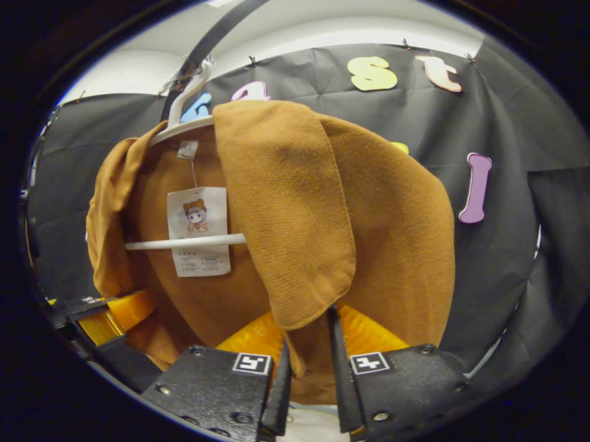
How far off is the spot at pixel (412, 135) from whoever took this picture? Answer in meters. 0.537 m
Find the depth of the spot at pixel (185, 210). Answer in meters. 0.134 m
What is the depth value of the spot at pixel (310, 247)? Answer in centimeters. 8.5 cm
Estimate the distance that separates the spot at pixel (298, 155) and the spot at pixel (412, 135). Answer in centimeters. 67.9 cm
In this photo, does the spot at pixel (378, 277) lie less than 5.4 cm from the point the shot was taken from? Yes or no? no
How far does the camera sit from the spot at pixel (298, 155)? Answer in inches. 3.4 in
